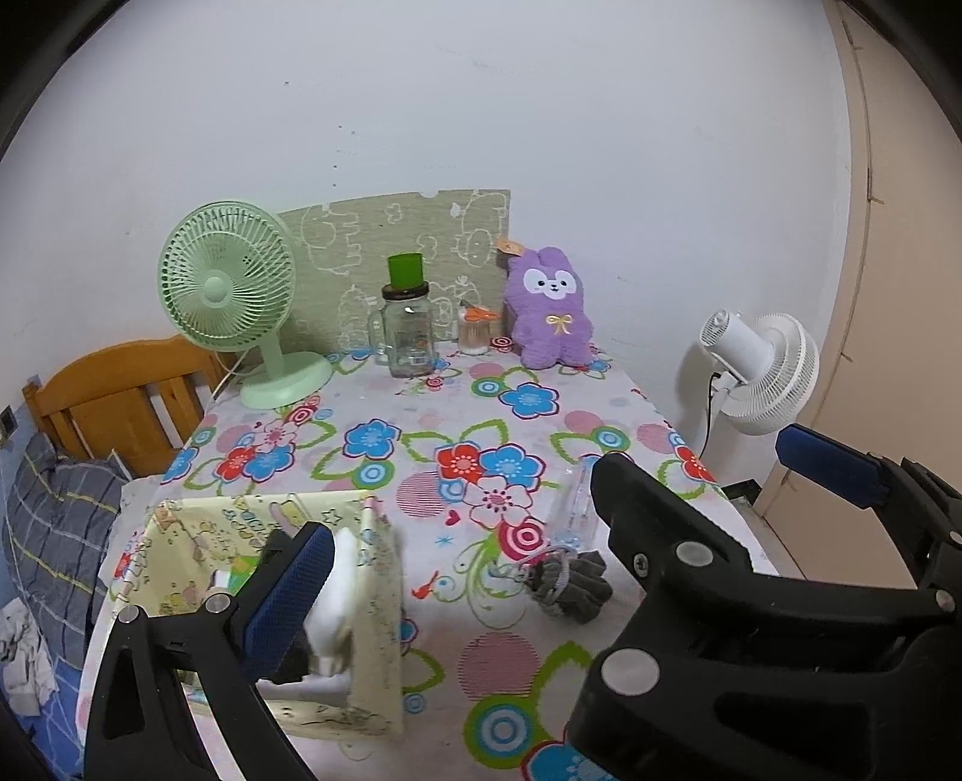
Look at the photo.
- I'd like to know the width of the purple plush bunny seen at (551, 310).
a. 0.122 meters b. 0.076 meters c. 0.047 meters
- a
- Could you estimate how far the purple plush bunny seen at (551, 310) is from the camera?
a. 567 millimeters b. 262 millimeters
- a
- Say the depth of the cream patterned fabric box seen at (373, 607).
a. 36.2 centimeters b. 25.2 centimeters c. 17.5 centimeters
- c
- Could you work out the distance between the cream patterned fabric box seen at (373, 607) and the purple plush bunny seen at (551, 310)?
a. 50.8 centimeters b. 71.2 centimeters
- a
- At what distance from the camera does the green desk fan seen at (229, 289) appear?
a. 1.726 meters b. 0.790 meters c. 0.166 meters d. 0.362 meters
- d
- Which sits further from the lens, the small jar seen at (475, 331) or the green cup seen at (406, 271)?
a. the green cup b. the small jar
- b
